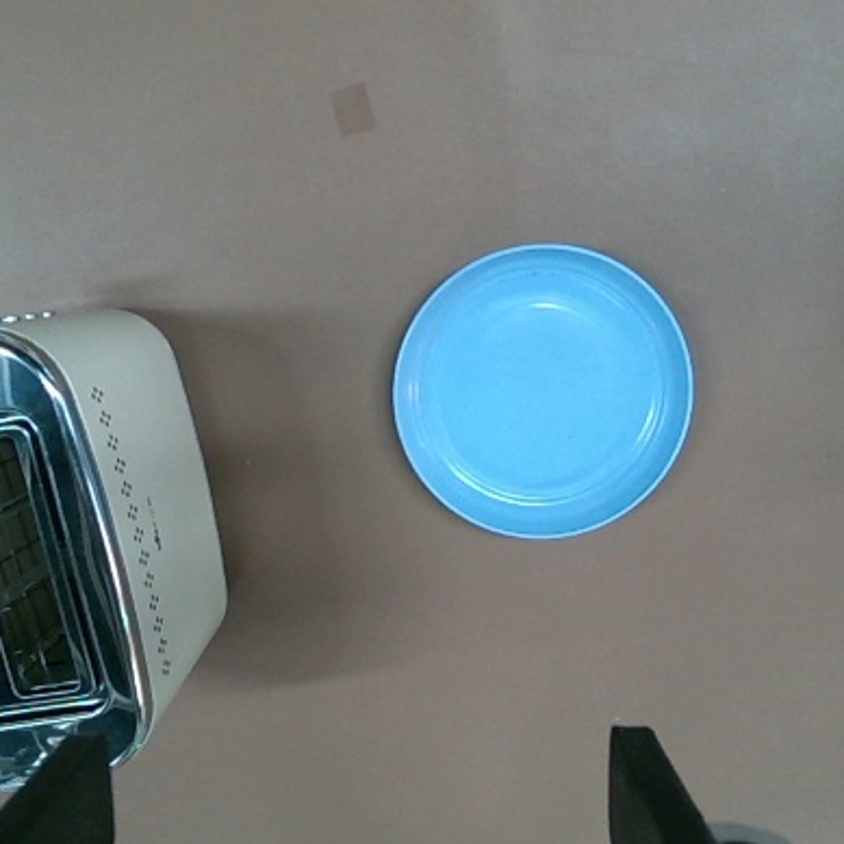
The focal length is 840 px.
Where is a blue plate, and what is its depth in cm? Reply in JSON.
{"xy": [545, 365], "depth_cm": 57.4}
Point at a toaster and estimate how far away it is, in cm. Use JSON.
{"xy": [44, 424], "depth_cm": 41.1}
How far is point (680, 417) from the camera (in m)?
0.565
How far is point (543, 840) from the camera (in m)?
0.655
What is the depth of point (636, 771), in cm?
13.2
